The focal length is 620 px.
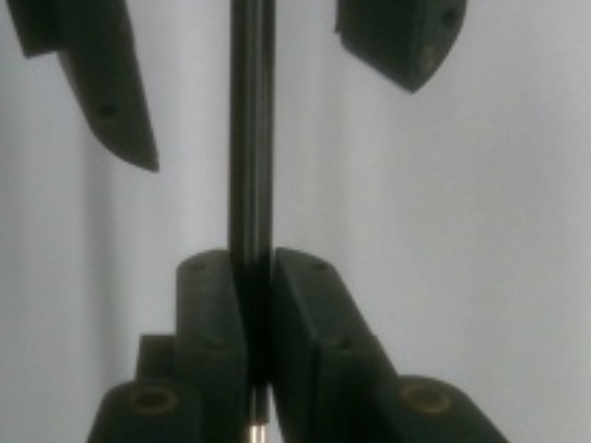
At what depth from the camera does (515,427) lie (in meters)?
0.205

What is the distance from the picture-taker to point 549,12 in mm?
231

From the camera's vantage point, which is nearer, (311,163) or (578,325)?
(311,163)

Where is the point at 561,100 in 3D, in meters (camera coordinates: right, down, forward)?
(0.087, -0.040, 0.227)

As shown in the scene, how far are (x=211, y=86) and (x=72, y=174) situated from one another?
0.050m

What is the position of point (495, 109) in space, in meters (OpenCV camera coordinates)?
(0.064, -0.037, 0.219)

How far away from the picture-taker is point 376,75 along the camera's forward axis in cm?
20.7

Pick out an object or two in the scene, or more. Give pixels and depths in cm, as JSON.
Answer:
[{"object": "thin black rod", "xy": [251, 89], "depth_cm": 9.2}]

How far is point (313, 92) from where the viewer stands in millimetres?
200

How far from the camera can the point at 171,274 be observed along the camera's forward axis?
0.178m

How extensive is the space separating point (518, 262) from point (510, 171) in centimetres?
3.0

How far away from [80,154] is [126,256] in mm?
33

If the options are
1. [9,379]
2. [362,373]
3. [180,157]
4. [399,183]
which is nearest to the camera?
[362,373]

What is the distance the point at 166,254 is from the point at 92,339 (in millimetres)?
33

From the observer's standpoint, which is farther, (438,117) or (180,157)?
(438,117)

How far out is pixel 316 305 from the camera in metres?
0.081

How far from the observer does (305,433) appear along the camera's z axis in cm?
7.4

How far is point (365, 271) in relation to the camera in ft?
0.646
